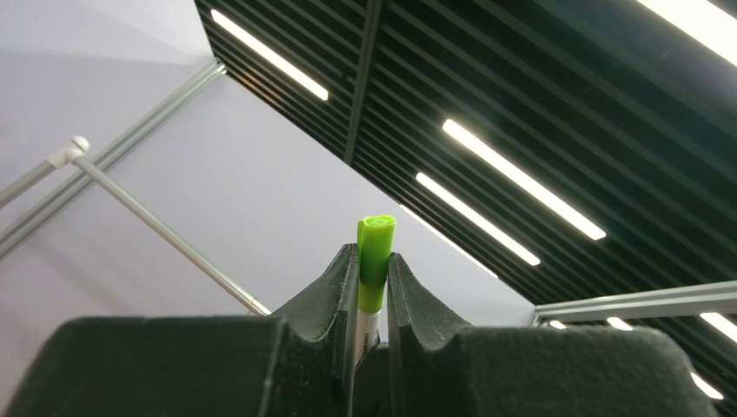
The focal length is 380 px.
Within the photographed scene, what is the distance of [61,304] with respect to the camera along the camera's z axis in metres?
0.742

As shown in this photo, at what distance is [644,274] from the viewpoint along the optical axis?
224.8 centimetres

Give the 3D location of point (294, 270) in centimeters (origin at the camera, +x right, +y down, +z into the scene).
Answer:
(-17.8, 12.8, 82.7)

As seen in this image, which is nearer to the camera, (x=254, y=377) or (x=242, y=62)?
(x=254, y=377)

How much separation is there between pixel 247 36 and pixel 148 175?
2.360m

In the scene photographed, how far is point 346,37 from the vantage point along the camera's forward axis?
7.089 ft

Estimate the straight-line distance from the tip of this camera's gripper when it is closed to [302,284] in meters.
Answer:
0.704

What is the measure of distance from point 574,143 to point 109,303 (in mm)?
1943

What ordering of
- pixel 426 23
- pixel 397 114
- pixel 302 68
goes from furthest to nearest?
pixel 302 68, pixel 397 114, pixel 426 23

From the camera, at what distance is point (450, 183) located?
2.782m

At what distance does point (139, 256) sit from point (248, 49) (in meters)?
2.615

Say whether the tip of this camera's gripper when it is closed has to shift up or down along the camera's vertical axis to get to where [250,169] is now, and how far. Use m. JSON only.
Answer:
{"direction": "up", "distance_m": 0.118}

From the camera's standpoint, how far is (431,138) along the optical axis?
2471 millimetres

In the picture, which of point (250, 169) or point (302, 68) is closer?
point (250, 169)

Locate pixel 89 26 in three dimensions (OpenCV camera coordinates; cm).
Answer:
(-47.9, -31.1, 62.1)

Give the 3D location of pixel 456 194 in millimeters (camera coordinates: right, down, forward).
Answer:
(615, -136, 2830)

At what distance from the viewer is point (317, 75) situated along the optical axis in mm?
2681

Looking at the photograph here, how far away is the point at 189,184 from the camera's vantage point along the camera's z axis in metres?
0.851

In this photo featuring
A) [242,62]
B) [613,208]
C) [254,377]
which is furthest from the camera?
[242,62]

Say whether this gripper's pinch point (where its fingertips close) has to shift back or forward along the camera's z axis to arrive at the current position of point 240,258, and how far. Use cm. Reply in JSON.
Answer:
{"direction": "forward", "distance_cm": 66.8}

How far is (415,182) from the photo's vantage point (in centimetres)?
305.6

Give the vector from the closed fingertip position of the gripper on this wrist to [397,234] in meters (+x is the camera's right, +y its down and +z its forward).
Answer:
(0.054, 0.035, 0.746)

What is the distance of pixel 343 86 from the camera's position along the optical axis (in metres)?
2.588

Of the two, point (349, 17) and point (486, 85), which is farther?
point (349, 17)

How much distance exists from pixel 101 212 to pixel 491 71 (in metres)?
1.620

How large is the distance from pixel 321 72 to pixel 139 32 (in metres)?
2.029

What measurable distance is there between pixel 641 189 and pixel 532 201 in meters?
0.624
